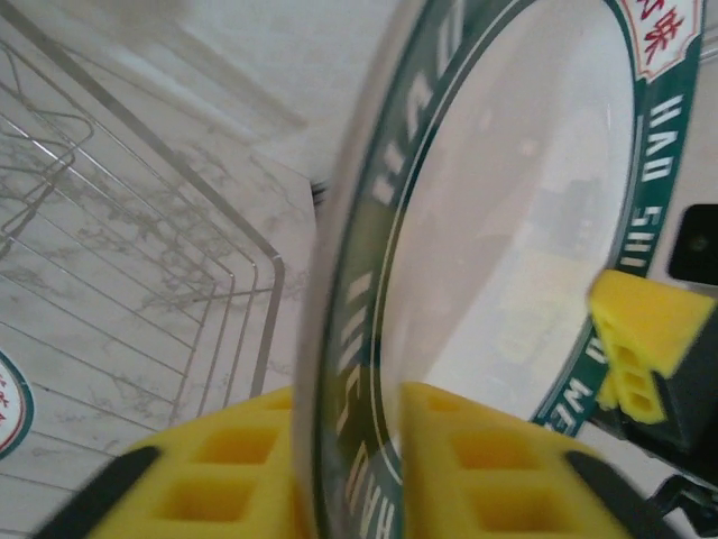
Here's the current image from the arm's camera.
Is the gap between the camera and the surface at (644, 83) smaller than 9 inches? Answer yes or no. Yes
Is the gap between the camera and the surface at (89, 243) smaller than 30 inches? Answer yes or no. Yes
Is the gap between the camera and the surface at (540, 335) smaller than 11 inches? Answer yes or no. Yes
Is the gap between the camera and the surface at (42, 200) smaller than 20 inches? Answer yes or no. Yes
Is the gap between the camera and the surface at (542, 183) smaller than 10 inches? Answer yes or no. Yes
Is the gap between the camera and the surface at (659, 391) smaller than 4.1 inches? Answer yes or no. No
